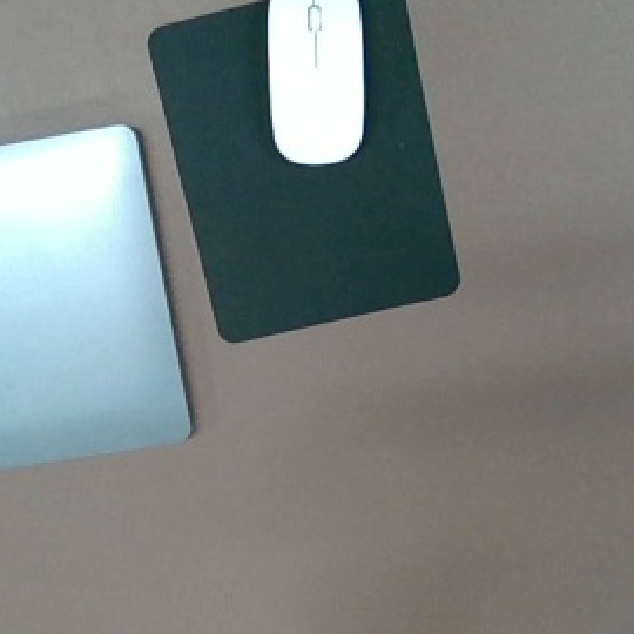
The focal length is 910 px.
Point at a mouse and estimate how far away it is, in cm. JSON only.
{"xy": [313, 8], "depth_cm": 54.6}
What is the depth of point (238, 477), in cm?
63.8
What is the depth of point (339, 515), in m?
0.642
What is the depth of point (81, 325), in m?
0.606
